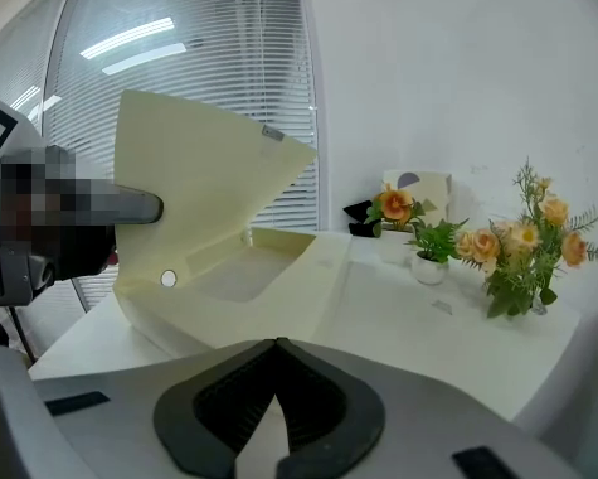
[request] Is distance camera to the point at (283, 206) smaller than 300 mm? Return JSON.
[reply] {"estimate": false}
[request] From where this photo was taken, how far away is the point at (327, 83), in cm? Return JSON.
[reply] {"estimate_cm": 50.6}
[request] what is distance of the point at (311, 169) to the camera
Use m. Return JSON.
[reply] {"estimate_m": 0.596}
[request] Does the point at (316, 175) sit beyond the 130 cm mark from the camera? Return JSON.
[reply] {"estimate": false}
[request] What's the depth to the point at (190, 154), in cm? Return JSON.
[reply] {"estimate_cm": 14.4}
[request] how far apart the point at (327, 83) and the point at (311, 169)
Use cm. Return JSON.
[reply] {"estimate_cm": 28.4}
